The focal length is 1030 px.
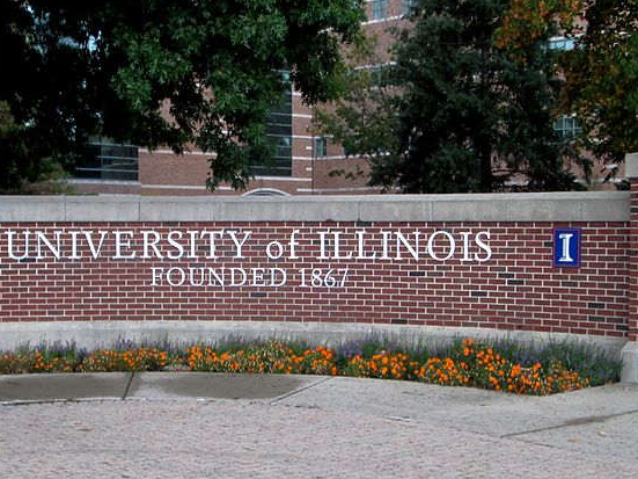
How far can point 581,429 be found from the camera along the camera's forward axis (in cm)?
824

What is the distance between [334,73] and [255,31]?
4.06 m

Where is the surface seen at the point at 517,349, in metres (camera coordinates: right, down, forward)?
(2.08, 1.16, 10.91)

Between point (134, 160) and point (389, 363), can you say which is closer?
point (389, 363)

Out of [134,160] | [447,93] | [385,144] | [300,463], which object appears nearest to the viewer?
[300,463]

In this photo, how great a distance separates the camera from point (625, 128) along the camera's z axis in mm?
18656

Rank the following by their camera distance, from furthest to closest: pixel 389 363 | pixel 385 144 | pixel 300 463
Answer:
1. pixel 385 144
2. pixel 389 363
3. pixel 300 463

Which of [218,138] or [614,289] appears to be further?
[218,138]

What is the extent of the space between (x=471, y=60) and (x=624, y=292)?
19620 millimetres

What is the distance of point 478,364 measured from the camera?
10341mm

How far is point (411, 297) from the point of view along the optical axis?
11.7m

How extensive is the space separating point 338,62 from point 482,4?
1276 cm

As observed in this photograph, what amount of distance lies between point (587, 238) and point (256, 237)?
373 centimetres

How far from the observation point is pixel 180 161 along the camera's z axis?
5652 cm

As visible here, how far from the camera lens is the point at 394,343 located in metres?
11.5

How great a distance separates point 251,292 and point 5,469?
5.57 m

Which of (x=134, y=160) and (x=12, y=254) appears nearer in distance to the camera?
(x=12, y=254)

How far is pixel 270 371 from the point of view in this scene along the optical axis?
35.8 ft

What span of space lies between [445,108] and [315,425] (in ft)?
72.5

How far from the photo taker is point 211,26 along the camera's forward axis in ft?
48.5

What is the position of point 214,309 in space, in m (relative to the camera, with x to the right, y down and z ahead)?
(-1.23, 0.82, 12.09)

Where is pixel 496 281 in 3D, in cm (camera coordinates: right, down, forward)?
(193, 46, 1136)

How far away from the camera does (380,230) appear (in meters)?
11.8
